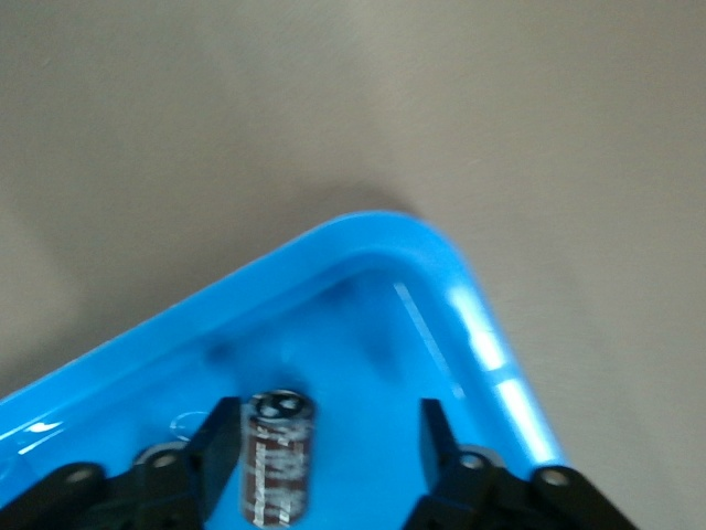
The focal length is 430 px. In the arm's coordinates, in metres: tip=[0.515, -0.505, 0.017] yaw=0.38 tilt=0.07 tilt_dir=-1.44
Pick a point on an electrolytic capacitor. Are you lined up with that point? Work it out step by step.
Electrolytic capacitor: at (277, 457)
Where the gripper would land: (331, 418)
Offset right in the image: about -0.018 m
Offset up in the image: about -0.001 m
Image right, in the arm's axes = (cos(yaw), sin(yaw)) = (cos(0.38), sin(0.38)) = (0.929, 0.371)
Image up, in the arm's axes = (-sin(yaw), cos(yaw)) = (-0.371, 0.929)
Move = offset right * image right + offset up * image up = -0.018 * (0.929, 0.371) + (-0.001) * (-0.371, 0.929) = (-0.016, -0.008) m
Goal = tip + move = (0.515, -0.505) + (-0.016, -0.008) = (0.499, -0.513) m
Distance to move = sqrt((-0.016)^2 + (-0.008)^2) = 0.018 m
Lined up (within 0.02 m)? 0.018 < 0.02, so yes
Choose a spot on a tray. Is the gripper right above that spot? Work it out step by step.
Tray: at (364, 236)
Where the gripper would land: (331, 418)
Offset right in the image: about 0.014 m
Offset up in the image: about 0.076 m
Image right, in the arm's axes = (cos(yaw), sin(yaw)) = (cos(0.38), sin(0.38)) = (0.929, 0.371)
Image up, in the arm's axes = (-sin(yaw), cos(yaw)) = (-0.371, 0.929)
Move = offset right * image right + offset up * image up = 0.014 * (0.929, 0.371) + 0.076 * (-0.371, 0.929) = (-0.015, 0.076) m
Goal = tip + move = (0.515, -0.505) + (-0.015, 0.076) = (0.500, -0.429) m
Distance to move = sqrt((-0.015)^2 + 0.076^2) = 0.077 m
Lined up (within 0.02 m)? 0.077 >= 0.02, so no
